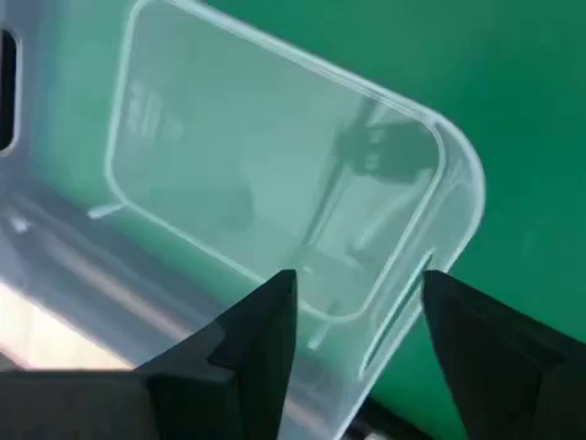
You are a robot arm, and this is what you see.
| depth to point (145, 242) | 24 centimetres |
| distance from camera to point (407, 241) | 18 centimetres |
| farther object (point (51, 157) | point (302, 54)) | point (51, 157) |
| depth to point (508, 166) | 15 centimetres |
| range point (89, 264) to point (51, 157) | 7 centimetres |
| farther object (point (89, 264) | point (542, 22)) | point (89, 264) |
